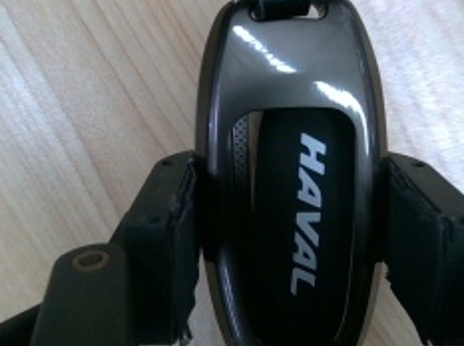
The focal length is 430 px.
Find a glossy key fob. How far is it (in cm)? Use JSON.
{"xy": [291, 150], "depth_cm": 8.0}
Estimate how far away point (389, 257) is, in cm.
8.5
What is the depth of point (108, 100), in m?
0.117
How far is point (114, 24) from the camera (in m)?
0.114
